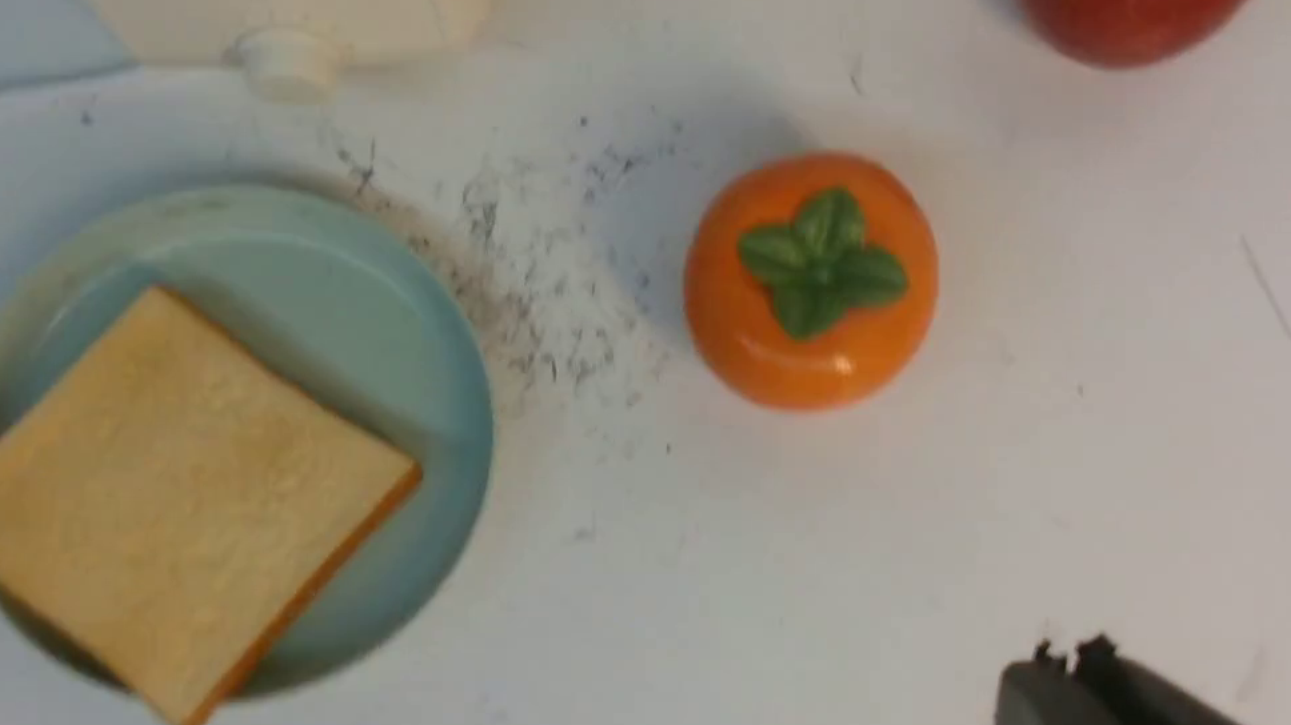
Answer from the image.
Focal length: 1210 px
- the slice how wide
(Unit: cm) Answer in a sentence.
- A gripper closing on the slice needs an opening of about 12.0 cm.
- Could you estimate how far the plate is from the camera? (Unit: cm) Answer in a sentence.
- Relative to the camera, the plate sits at a depth of 45.8 cm.
- How far back from the lens is the slice? (Unit: cm) Answer in a sentence.
- The slice has a depth from the camera of 41.7 cm.
